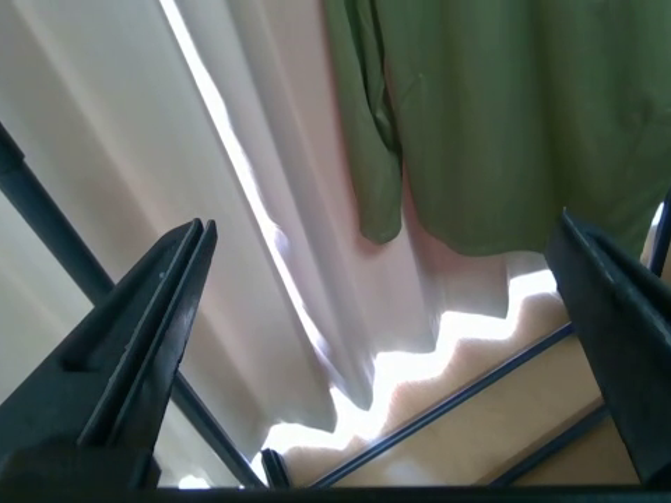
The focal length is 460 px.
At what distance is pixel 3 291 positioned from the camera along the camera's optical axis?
20.31 inches

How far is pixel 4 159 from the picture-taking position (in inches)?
10.98

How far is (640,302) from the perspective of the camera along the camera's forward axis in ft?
0.372

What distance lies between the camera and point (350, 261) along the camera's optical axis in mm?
732

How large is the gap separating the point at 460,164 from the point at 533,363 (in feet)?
1.778

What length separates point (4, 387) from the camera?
1.801 ft

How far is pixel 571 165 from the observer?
47.8 centimetres

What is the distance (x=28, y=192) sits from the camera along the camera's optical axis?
294 millimetres

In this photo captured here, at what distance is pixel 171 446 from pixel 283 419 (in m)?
0.206

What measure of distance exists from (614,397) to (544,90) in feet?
1.321

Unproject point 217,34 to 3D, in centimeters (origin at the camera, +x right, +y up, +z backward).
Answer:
(-11.1, 20.5, -42.9)

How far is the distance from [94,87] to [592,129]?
50.0 centimetres

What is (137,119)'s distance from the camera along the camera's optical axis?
1.591ft

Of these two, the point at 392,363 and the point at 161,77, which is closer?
the point at 161,77

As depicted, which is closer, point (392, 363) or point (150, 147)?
point (150, 147)

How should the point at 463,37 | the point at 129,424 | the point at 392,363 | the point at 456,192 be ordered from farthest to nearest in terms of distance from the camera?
1. the point at 392,363
2. the point at 456,192
3. the point at 463,37
4. the point at 129,424

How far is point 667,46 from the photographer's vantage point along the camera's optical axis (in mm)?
370

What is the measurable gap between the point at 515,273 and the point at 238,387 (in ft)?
1.967

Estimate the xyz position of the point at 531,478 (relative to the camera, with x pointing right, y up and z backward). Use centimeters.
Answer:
(32.9, -38.1, -75.0)

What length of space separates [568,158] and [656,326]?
0.423m

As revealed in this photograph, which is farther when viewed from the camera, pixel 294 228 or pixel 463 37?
pixel 294 228

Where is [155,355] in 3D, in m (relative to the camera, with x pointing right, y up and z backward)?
(-0.043, -0.025, -0.110)

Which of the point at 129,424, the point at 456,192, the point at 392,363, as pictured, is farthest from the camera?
the point at 392,363
